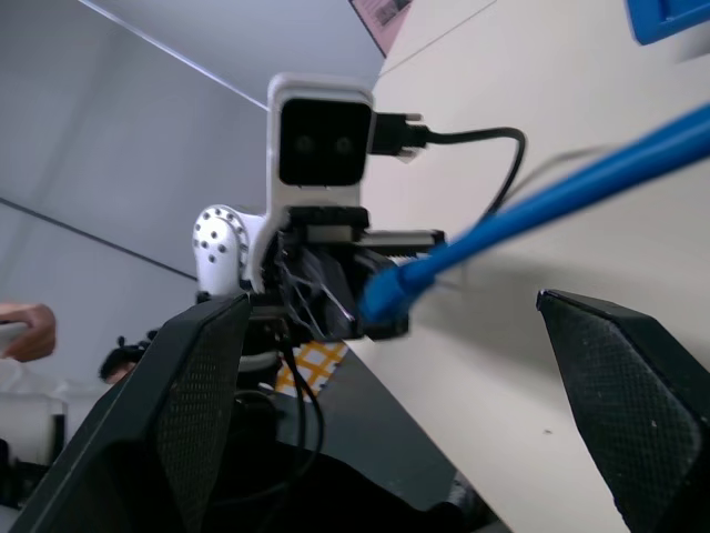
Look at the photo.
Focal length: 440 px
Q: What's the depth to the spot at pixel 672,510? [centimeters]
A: 6.0 centimeters, roughly.
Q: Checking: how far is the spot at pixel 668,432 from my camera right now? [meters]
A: 0.061 meters, roughly.
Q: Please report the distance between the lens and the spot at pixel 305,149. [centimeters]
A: Maybe 19.4 centimeters.
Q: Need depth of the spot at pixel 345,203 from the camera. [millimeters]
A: Close to 213 millimeters.
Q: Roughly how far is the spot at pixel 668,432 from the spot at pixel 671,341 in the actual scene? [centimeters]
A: Roughly 1.6 centimeters in a straight line.
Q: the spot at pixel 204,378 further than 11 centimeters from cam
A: no
